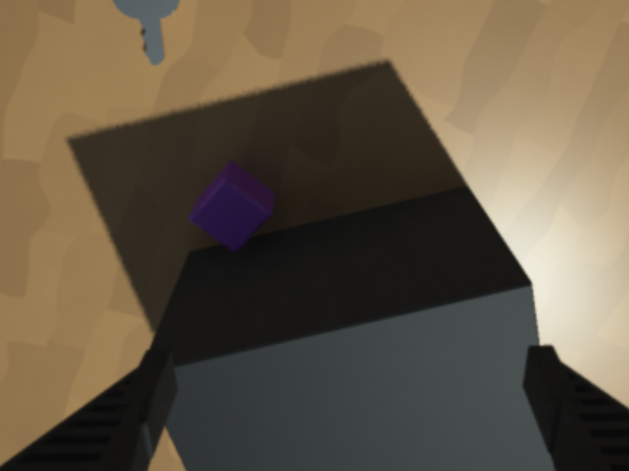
Question: I'd like to know which is nearer the camera: the spot at pixel <165, 247> or the box at <363, 380>.
Answer: It looks like the box at <363, 380> is nearer.

Question: So is the cube at <232, 206> further from the camera than 50 centimetres, would you say?
Answer: nope

Question: So how far is the spot at pixel <352, 79> from the spot at pixel <9, 394>?
Answer: Straight line: 24.3 centimetres.

Question: Camera-to-spot at pixel <596, 268> range?
Answer: 30.2 centimetres, roughly.

